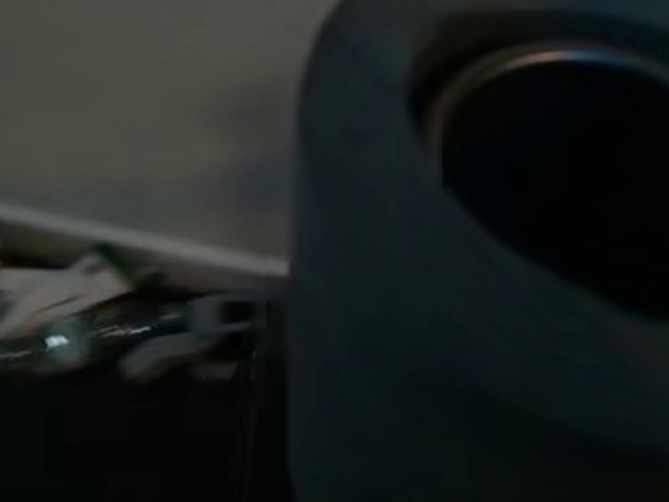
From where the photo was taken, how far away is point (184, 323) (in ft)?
1.784

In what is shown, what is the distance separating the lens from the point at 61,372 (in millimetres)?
547

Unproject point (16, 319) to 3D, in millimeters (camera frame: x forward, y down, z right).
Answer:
(538, 47, -221)

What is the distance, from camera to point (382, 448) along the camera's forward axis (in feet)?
0.172

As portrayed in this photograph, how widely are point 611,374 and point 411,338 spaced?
0.036ft

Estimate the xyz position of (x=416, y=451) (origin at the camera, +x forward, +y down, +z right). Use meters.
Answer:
(0.050, 0.013, 0.005)

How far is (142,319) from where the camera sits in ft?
1.773

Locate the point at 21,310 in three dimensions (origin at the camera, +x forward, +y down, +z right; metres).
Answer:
(0.540, 0.041, -0.218)

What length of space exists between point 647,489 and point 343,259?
0.022m

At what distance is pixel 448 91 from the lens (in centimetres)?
5.7

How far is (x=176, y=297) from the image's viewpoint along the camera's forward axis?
553mm

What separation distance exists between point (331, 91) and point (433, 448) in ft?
0.082

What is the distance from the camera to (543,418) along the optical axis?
0.042 m

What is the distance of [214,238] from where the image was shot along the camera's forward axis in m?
0.497

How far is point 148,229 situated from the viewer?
19.81 inches

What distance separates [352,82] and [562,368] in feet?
0.080
